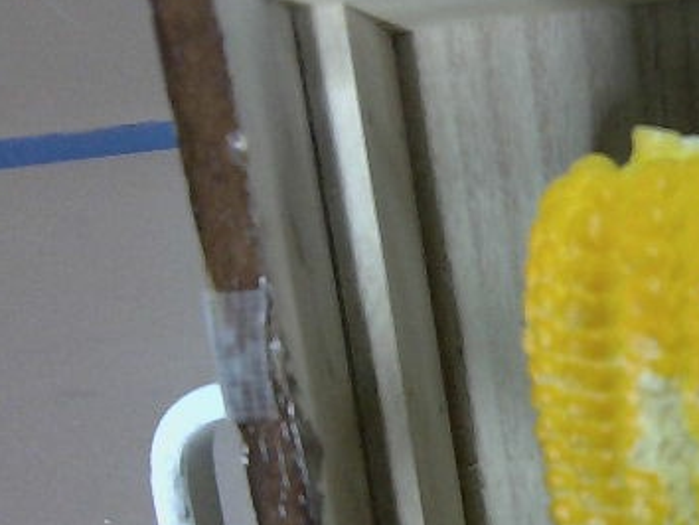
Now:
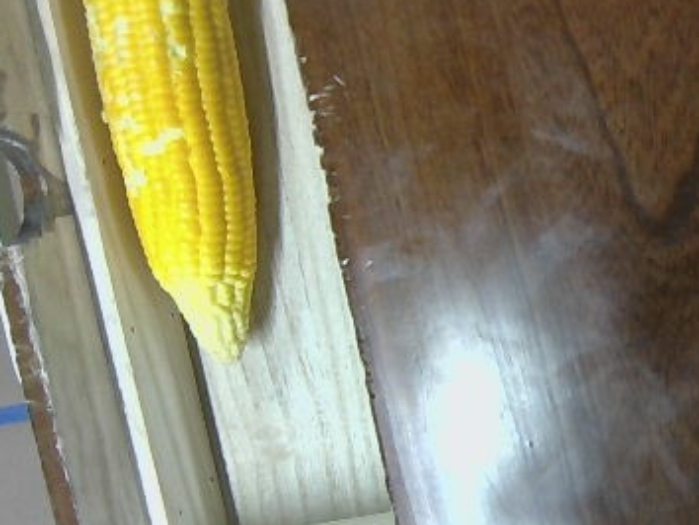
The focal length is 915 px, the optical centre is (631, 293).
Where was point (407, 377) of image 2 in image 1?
out of view
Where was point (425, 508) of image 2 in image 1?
out of view
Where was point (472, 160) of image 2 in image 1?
out of view
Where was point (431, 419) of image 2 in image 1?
out of view
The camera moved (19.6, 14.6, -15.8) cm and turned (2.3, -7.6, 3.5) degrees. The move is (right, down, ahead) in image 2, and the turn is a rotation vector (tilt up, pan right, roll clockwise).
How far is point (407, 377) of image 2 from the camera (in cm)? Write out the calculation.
Match in image 1: out of view, so can't triangulate
Depth by eye ≈ 28.7 cm
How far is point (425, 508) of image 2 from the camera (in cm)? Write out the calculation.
Match in image 1: out of view, so can't triangulate
Depth by eye ≈ 29.0 cm
